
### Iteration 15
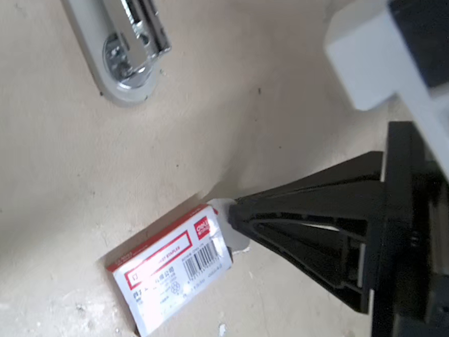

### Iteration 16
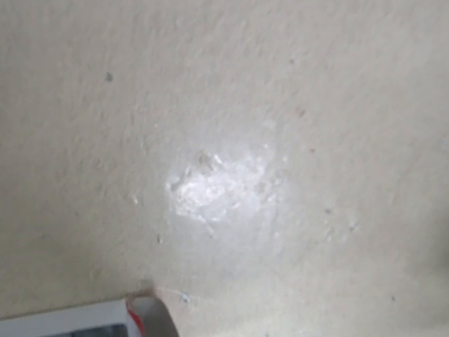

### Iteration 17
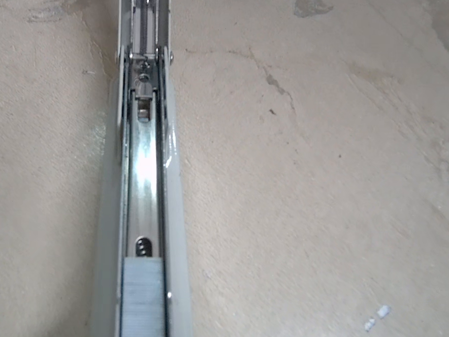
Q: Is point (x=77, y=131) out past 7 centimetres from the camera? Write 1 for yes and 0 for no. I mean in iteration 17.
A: 1
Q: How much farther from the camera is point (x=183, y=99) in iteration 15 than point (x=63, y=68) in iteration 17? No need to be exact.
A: 4 centimetres
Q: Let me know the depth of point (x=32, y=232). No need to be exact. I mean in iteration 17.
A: 12 centimetres
